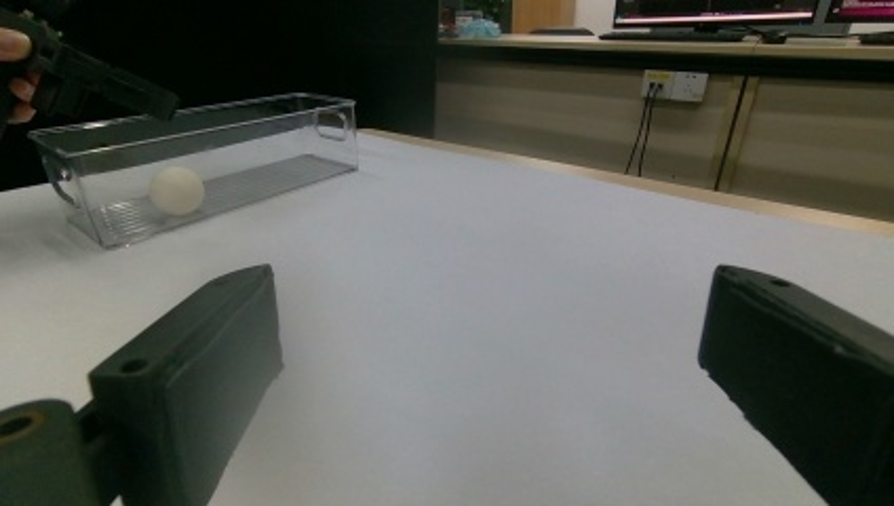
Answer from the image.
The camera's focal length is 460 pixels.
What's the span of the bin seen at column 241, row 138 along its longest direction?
The maximum extent of the bin seen at column 241, row 138 is roughly 25.4 cm.
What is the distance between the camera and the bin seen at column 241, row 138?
From where the picture was taken, the bin seen at column 241, row 138 is about 38.3 cm away.
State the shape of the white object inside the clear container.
It is round, like a ball.
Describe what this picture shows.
Two dark gripper fingers reach over a white surface where a clear plastic container holds a white ball, with a hand holding a black device at the upper left and a desk with monitors in the background.
